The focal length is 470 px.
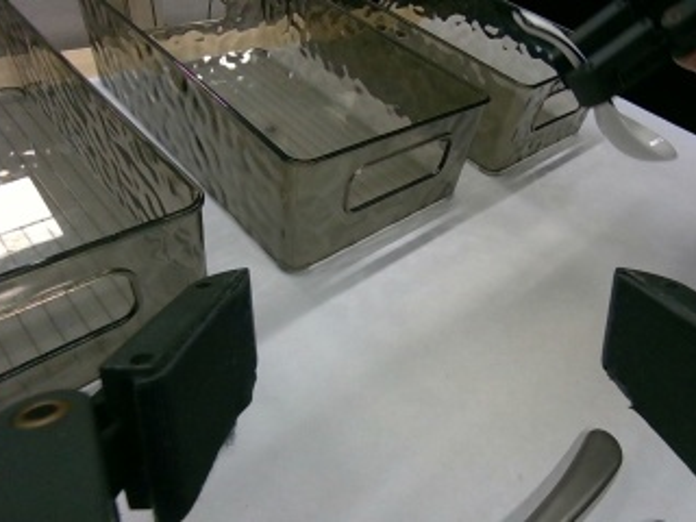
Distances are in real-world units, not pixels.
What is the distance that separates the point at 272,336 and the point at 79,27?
0.34 meters

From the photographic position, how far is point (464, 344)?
0.820 ft

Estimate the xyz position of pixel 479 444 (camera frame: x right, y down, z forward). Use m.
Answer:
(0.061, 0.084, 0.211)

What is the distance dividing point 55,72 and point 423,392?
26.2cm

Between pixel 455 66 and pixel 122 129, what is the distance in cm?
23.6

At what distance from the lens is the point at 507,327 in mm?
262

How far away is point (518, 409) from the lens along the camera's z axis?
0.23 metres

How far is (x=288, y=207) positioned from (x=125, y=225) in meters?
0.10

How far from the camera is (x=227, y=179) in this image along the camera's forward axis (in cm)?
27.6

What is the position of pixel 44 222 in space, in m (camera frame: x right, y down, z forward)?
(-0.164, -0.021, 0.273)

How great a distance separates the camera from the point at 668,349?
0.07 meters

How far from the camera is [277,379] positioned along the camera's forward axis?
22.4 centimetres

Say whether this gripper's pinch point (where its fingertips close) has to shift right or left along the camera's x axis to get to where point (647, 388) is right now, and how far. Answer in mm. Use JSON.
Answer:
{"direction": "right", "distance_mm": 33}

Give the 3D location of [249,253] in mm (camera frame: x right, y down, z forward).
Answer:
(-56, -4, 278)

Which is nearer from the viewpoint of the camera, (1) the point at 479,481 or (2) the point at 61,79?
(1) the point at 479,481

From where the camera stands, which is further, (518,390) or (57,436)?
(518,390)

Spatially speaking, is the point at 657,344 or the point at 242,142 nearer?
the point at 657,344

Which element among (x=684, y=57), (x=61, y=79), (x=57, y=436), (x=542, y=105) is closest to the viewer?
(x=57, y=436)

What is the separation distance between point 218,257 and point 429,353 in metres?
0.13

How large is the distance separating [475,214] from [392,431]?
0.18m

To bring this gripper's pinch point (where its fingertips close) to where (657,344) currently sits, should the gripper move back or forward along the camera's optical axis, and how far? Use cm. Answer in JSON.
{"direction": "back", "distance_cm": 3.6}

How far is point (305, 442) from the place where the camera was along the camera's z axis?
0.20m

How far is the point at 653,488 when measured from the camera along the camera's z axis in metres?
0.20

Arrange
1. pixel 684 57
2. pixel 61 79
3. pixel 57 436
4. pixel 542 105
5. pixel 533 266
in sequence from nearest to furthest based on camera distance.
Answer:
pixel 57 436 → pixel 684 57 → pixel 61 79 → pixel 533 266 → pixel 542 105

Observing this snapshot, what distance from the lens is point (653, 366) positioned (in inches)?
3.04

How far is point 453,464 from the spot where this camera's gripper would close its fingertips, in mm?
127

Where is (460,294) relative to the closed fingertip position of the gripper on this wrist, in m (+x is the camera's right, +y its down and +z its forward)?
(0.046, 0.012, 0.163)
